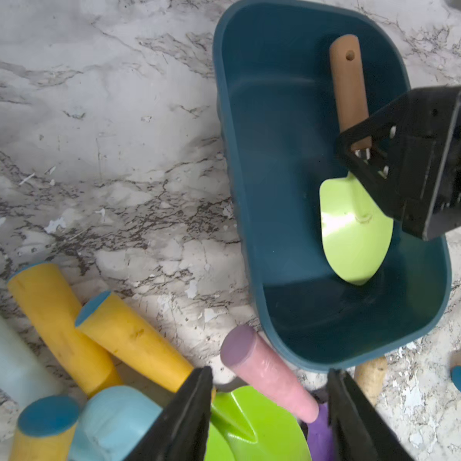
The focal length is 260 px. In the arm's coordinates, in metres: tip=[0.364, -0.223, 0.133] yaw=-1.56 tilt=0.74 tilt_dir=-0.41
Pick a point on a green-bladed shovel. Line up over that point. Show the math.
Green-bladed shovel: at (355, 228)
Going straight down, the gripper lands at: (231, 347)
Gap right in the picture: about 0.111 m
Gap up in the picture: about 0.079 m
Picture right, in the arm's axes = (cos(yaw), sin(yaw)) = (cos(-1.56), sin(-1.56)) = (0.011, -1.000)
Picture up, in the arm's axes = (-sin(yaw), cos(yaw)) = (1.000, 0.011)
Move = gap right * picture right + gap up * picture up = 0.111 * (0.011, -1.000) + 0.079 * (1.000, 0.011) = (0.080, -0.110) m
New position = tip + move = (0.364, -0.223) + (0.080, -0.110) = (0.444, -0.333) m
Distance to move = sqrt(0.080^2 + (-0.110)^2) = 0.136 m
Lined up before the move (within 0.02 m)? 0.136 >= 0.02, so no
